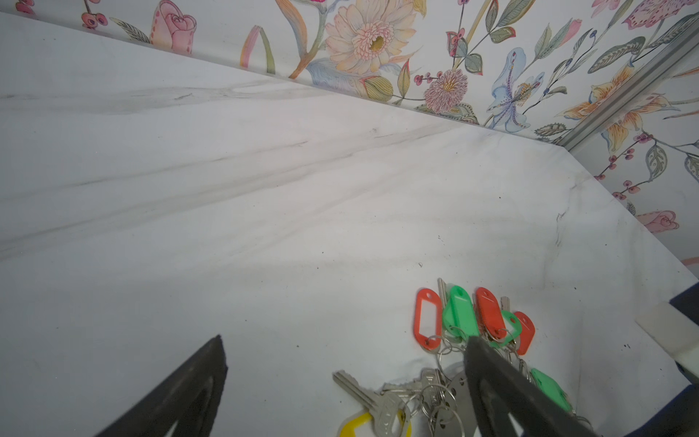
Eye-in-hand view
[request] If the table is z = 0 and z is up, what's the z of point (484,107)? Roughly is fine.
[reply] 2 cm.
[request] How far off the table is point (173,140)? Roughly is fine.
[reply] 0 cm.
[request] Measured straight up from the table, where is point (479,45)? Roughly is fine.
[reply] 11 cm.
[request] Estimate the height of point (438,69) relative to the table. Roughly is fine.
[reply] 6 cm.
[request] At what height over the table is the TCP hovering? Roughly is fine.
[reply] 8 cm.
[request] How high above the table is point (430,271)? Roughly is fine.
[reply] 0 cm.
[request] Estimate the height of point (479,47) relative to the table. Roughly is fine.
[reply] 11 cm.
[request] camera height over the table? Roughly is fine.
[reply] 18 cm.
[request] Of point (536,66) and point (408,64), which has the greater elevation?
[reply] Point (536,66).
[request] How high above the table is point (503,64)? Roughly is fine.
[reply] 10 cm.
